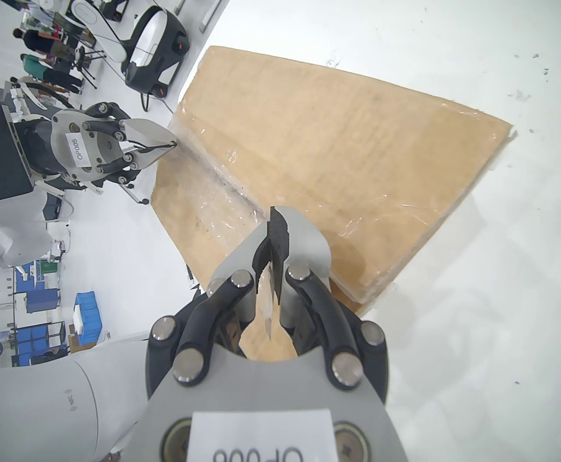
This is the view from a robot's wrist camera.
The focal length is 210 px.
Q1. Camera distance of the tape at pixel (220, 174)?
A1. 216mm

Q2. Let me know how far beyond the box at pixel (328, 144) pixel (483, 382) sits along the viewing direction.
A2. 49mm

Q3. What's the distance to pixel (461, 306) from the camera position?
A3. 217mm

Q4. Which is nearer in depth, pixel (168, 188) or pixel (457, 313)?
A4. pixel (457, 313)

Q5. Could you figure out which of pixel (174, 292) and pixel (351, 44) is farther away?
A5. pixel (174, 292)

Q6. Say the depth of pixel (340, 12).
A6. 311mm

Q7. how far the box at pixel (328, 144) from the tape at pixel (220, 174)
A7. 116mm

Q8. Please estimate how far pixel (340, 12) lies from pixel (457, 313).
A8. 459mm

